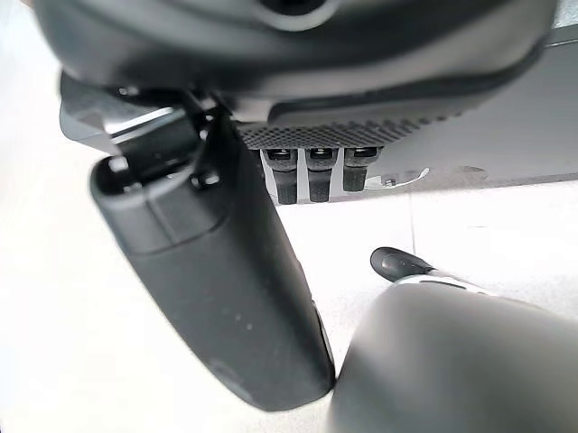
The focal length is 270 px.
Give me the depth of the surface at (289, 391). Give it in centimetres. -> 9.9 centimeters
How far does the camera sit from the surface at (358, 210), in centimetres? -> 60.8 centimeters
Need depth of the surface at (523, 345) from the camera. Give it in centimetres. -> 9.9 centimeters
Which has the lower depth value, the surface at (296, 336) or the surface at (183, 274)? -> the surface at (183, 274)
Between the surface at (470, 325) and the surface at (196, 240), what's closest to the camera? -> the surface at (196, 240)
need distance the surface at (470, 325) to the surface at (523, 345)
Give it in centimetres. -> 2.0 centimeters
